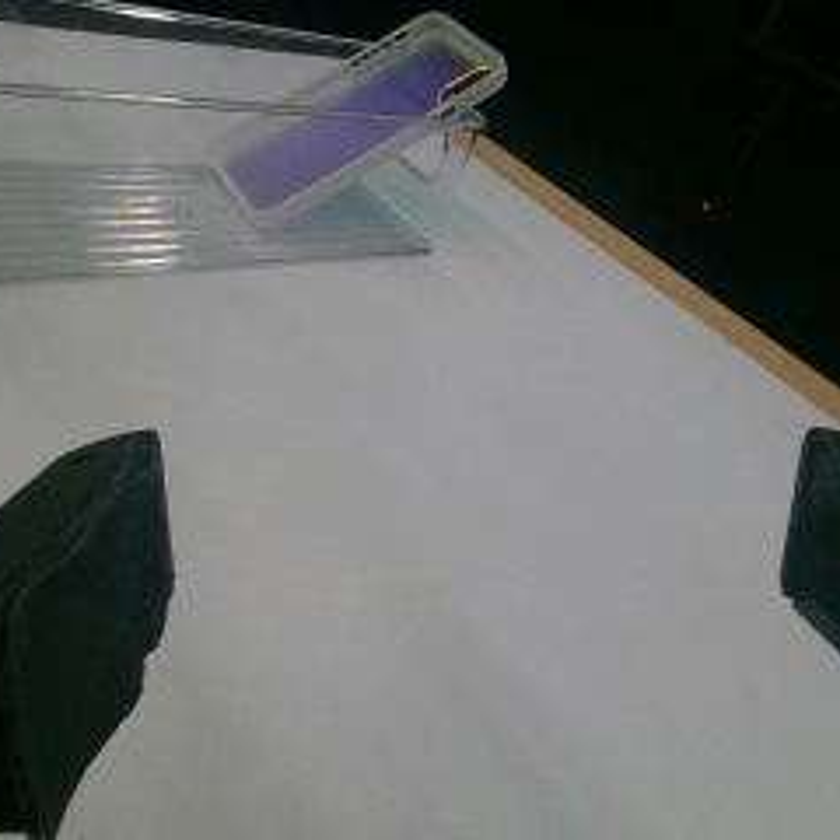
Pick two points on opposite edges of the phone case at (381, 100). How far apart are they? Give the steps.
Physical span ~ 14.6 cm
Edges: (231, 190), (481, 41)
Span in the image = sqrt((481 - 231)**2 + (190 - 41)**2) = 291 px
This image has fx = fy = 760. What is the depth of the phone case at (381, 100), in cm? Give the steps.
Depth = focal length * physical span / span in the image = 760 * 14.6 / 291 = 38.1 cm
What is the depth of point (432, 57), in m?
0.390
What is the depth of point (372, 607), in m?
0.220
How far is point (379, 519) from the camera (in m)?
0.248
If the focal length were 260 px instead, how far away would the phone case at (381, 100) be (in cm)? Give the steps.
Depth = focal length * physical span / span in the image = 260 * 14.6 / 291 = 13.0 cm
